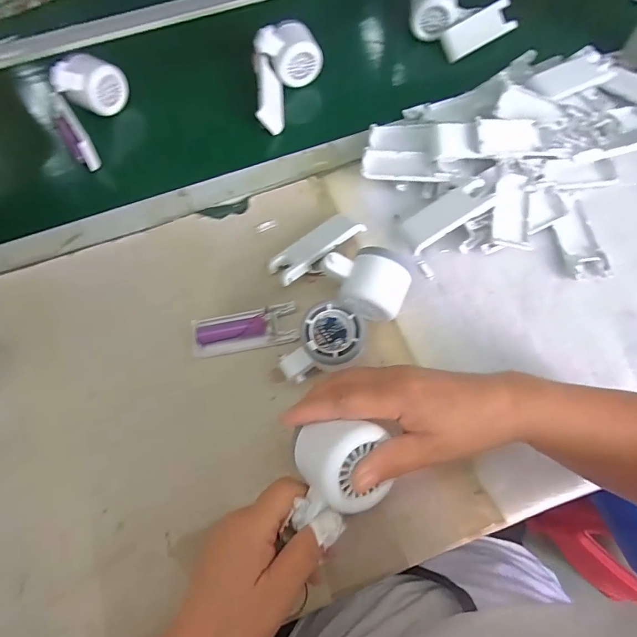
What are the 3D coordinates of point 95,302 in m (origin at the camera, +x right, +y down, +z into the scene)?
(-0.227, -0.017, 0.418)

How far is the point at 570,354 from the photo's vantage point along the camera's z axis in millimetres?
398

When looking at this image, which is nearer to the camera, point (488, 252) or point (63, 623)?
point (63, 623)

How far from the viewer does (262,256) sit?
1.472 feet

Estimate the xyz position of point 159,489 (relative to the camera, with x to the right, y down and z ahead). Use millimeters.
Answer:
(-141, 152, 364)

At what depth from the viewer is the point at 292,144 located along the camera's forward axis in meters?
0.586

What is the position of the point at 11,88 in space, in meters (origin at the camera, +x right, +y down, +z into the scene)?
(-0.567, -0.425, 0.759)

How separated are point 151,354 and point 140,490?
0.410 ft

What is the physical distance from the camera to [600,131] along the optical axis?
17.98 inches

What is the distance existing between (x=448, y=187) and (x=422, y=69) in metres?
0.234

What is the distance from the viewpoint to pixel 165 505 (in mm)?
360

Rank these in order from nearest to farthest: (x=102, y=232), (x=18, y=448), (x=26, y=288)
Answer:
1. (x=18, y=448)
2. (x=26, y=288)
3. (x=102, y=232)

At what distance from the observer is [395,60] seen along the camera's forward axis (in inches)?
22.46

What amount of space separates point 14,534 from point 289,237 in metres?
0.372

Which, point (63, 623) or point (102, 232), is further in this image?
point (102, 232)

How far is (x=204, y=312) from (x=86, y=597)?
261 millimetres

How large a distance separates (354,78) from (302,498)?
21.78 inches

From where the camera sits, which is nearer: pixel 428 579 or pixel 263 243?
pixel 428 579

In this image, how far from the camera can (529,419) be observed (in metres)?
0.262

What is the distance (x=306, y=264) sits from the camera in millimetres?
411

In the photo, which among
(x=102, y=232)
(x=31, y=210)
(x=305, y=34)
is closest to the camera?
(x=102, y=232)

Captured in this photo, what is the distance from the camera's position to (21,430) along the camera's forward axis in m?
0.382

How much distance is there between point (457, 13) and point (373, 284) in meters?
0.430
